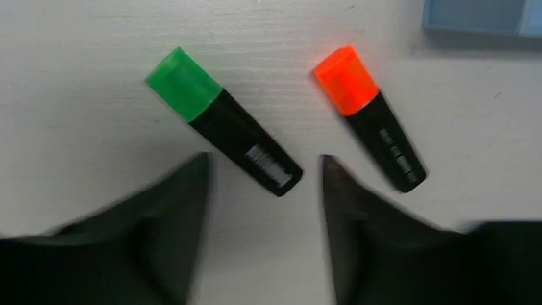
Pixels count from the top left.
measured fingertip distance to the green-capped highlighter near (180, 81): 0.07 m
Euclidean distance to the orange-capped highlighter near (346, 81) from fingertips: 0.09 m
